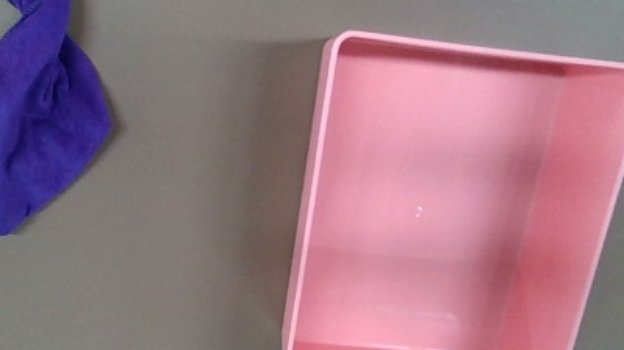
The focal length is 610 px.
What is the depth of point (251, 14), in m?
0.526
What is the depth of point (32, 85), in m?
0.506
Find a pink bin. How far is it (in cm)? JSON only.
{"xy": [465, 166], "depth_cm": 56.3}
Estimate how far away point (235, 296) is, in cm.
59.8
